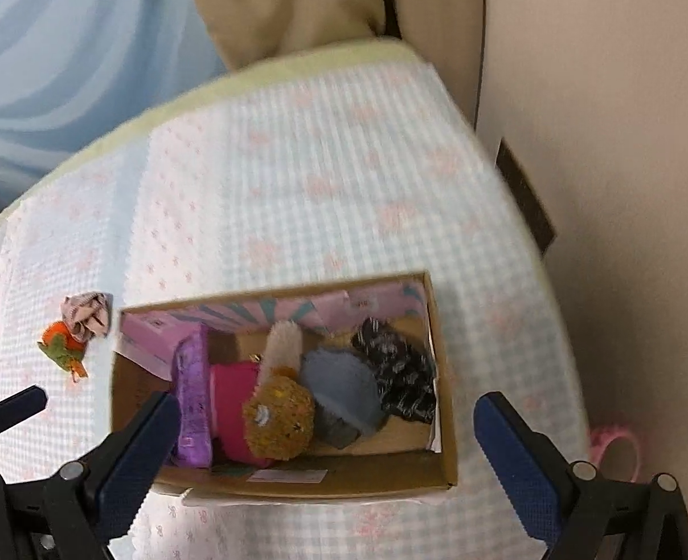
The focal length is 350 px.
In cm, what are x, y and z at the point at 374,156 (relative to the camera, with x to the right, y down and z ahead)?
(4.3, -16.8, 45.7)

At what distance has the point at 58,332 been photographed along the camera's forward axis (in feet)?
1.275

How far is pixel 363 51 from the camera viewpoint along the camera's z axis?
587 millimetres

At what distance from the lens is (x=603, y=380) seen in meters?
0.443

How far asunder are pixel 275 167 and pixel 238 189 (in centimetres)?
6.2

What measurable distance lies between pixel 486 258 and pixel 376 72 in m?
0.387

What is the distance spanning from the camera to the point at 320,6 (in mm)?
527

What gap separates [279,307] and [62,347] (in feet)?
1.221

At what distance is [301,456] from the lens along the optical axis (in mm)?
319

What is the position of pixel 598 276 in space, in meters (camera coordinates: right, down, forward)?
(0.396, -0.009, 0.440)

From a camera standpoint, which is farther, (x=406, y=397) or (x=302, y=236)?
(x=302, y=236)

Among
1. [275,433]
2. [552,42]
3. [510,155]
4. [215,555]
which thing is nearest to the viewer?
[275,433]

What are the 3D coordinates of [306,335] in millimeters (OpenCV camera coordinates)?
(-38, 57, 354)

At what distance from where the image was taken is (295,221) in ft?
1.430

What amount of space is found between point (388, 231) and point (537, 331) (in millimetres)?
203

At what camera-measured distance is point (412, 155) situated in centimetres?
44.7

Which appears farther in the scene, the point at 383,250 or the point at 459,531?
the point at 383,250

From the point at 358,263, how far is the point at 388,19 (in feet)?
1.917

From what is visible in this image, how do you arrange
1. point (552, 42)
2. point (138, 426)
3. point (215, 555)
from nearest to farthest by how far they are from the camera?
point (138, 426), point (215, 555), point (552, 42)

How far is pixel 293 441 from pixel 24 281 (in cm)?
70.8

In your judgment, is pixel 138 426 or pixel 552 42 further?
pixel 552 42

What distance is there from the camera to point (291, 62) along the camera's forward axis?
60.6 cm

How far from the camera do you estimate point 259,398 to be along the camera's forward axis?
0.266 meters
